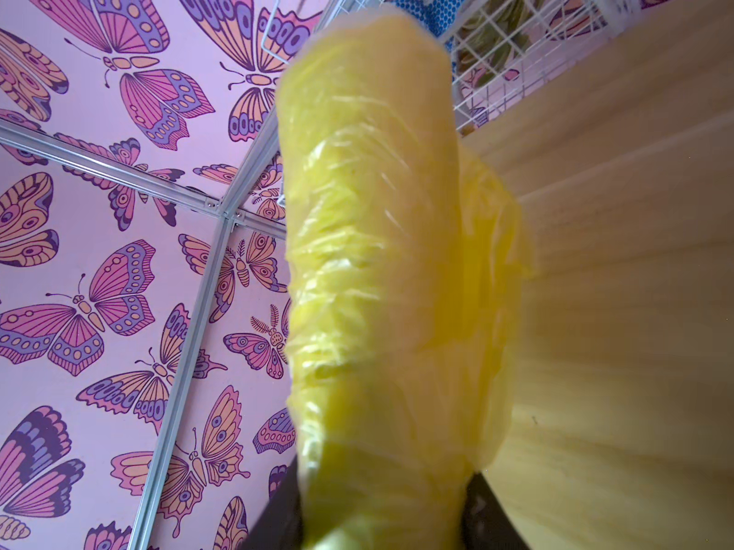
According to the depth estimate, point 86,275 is 63.5 centimeters from the camera.
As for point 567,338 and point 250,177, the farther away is point 250,177.
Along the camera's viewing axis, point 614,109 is 11.2 centimeters out.
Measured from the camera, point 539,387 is 11.2 centimeters away.
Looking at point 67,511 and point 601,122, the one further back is point 67,511.
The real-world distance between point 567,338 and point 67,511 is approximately 85.0 centimeters.
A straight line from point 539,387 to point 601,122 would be 9.9 centimeters long.
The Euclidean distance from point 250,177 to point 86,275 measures 38.5 centimeters.
